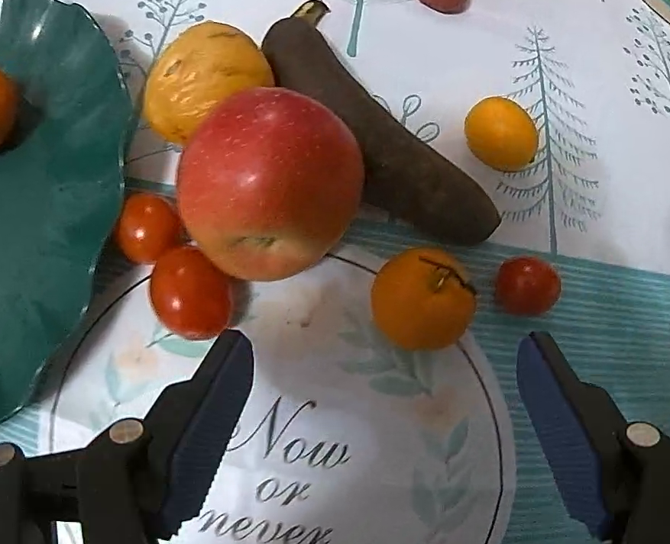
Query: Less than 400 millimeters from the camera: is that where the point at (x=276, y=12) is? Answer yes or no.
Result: yes
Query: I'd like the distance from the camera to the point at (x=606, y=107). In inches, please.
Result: Roughly 9.2 inches.
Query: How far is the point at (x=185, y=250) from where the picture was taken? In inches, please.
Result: 6.6 inches or so.
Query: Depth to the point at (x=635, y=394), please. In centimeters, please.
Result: About 19.5 centimeters from the camera.
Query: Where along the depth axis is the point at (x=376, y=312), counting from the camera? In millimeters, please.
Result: 177 millimeters or so.
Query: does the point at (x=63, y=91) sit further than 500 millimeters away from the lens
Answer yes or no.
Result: no
